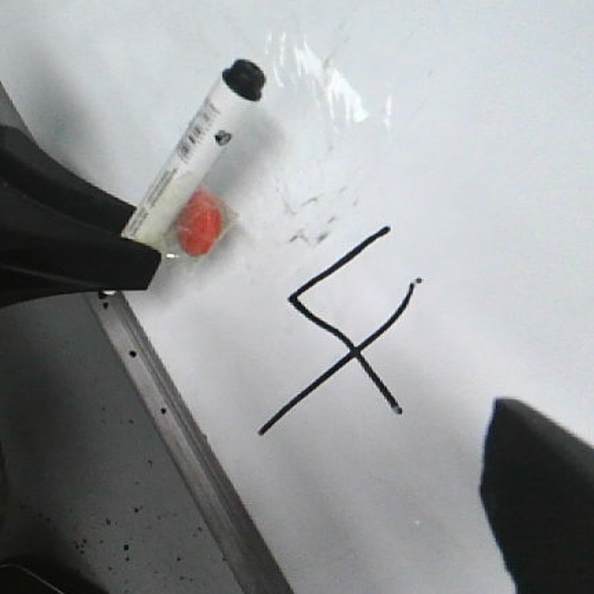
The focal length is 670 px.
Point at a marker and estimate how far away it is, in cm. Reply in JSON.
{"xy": [216, 123], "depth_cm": 24.1}
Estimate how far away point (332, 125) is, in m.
0.266
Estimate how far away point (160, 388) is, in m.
0.314
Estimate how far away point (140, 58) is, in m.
0.329
